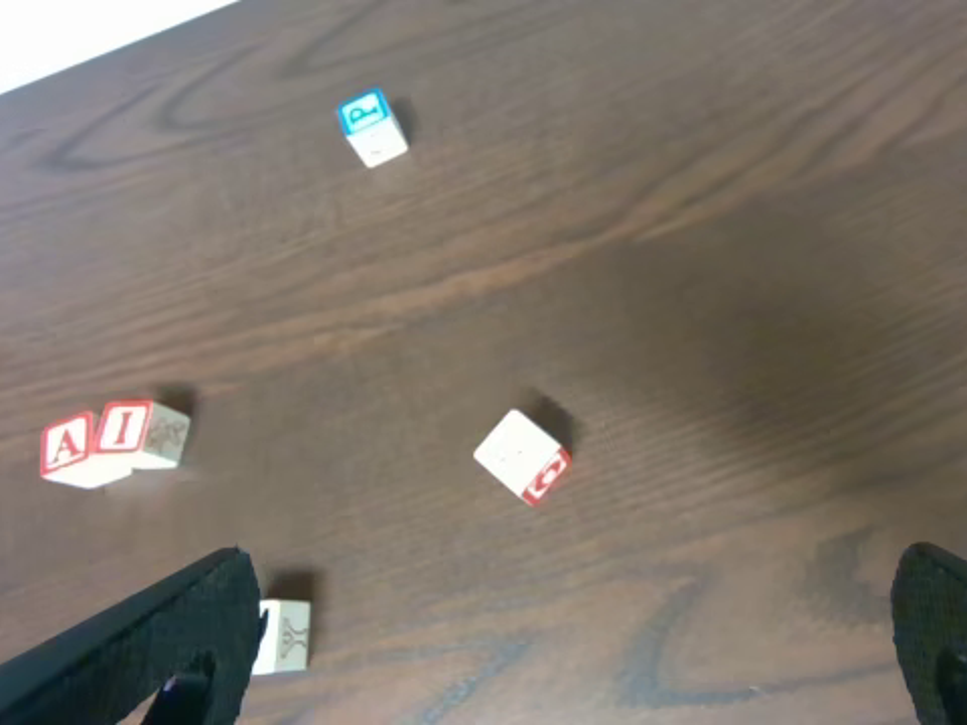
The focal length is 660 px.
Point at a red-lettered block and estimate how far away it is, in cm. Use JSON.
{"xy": [77, 466], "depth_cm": 34.7}
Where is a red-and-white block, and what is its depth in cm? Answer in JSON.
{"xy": [520, 454], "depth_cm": 30.0}
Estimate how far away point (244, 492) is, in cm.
35.2
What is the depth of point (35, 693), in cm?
6.2
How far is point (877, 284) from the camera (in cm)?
33.1
